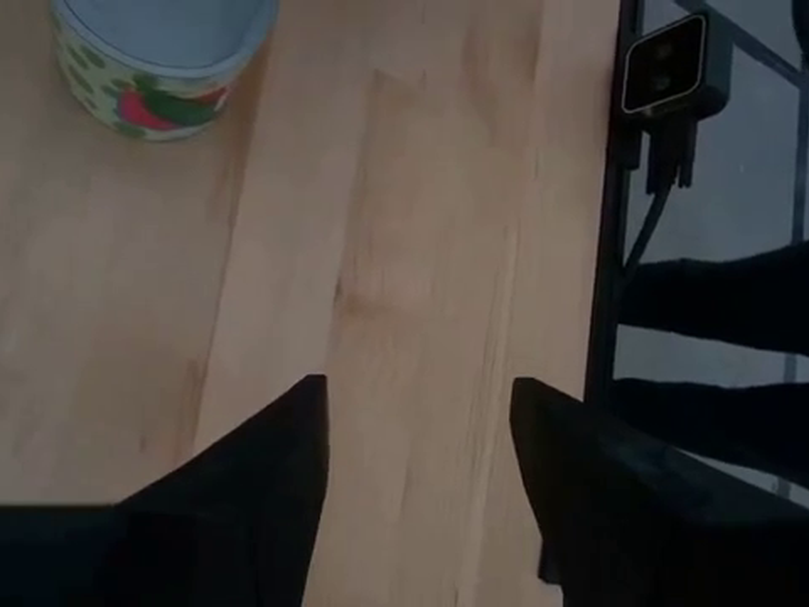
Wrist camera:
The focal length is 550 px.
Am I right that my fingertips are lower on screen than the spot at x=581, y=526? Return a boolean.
False

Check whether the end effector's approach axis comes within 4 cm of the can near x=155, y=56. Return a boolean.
False

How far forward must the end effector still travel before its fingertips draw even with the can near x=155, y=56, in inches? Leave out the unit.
2.9

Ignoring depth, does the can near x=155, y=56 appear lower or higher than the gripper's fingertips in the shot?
Higher

